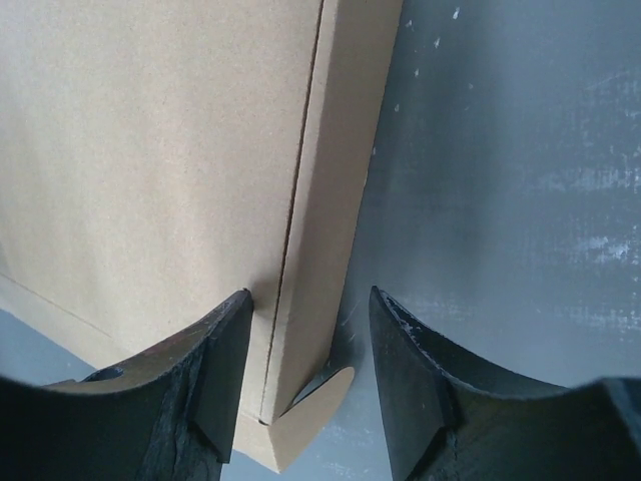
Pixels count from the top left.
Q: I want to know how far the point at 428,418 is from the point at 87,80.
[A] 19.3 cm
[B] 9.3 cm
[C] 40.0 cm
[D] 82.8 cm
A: A
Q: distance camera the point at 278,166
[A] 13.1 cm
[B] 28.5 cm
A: A
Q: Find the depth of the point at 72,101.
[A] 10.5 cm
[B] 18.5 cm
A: B
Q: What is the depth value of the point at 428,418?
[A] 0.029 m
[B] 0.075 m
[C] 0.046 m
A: B
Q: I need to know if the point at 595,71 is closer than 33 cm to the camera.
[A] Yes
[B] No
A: A
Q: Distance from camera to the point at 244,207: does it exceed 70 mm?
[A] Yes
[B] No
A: A
